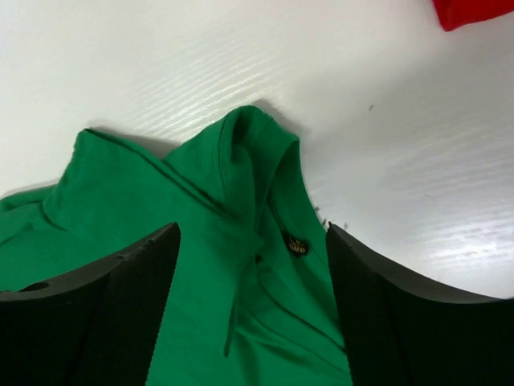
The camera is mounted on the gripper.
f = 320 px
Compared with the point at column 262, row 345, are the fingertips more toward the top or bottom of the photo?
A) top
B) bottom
A
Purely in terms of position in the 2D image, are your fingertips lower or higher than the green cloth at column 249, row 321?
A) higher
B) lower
A
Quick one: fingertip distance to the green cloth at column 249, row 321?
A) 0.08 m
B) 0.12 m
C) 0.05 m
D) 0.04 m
B
